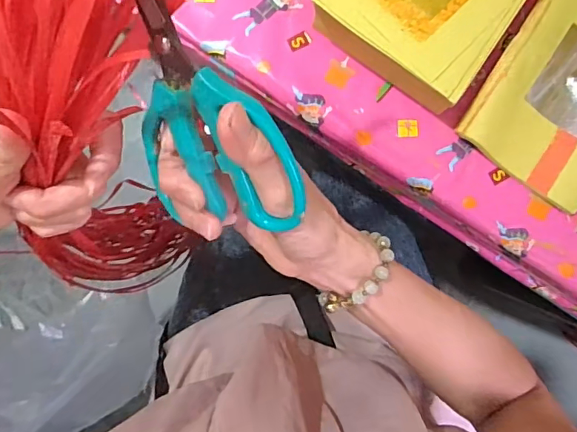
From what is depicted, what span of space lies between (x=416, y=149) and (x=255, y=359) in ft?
0.854

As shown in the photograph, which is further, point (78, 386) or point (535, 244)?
point (78, 386)

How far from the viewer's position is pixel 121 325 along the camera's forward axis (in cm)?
86.0

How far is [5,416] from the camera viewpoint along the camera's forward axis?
2.266 feet

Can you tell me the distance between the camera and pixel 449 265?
1.170 metres

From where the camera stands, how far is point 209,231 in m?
0.267

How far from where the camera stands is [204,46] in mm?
489

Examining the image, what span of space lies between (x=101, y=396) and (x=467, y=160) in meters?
0.634

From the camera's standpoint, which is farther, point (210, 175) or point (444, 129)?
point (444, 129)

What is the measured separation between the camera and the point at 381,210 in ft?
2.243

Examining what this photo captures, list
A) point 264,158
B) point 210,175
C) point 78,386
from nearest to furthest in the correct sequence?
point 264,158 < point 210,175 < point 78,386

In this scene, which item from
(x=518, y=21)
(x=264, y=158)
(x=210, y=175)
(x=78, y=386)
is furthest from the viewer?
(x=78, y=386)

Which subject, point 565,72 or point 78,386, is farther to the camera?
point 78,386

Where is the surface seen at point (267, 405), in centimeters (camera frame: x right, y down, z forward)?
(-1.1, 11.0, 31.6)

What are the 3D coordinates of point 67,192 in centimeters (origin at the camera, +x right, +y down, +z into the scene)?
(-12.0, -1.5, 28.6)

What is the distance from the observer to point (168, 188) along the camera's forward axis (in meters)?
0.264

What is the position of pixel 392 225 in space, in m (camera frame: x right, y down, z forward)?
(0.146, 0.011, 0.680)

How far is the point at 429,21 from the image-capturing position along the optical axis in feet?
1.387

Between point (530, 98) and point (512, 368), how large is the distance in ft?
0.915

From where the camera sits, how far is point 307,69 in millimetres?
488

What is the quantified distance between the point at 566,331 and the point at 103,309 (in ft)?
2.478

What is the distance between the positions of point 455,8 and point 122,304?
694 millimetres

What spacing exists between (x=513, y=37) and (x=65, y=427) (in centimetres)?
76.4
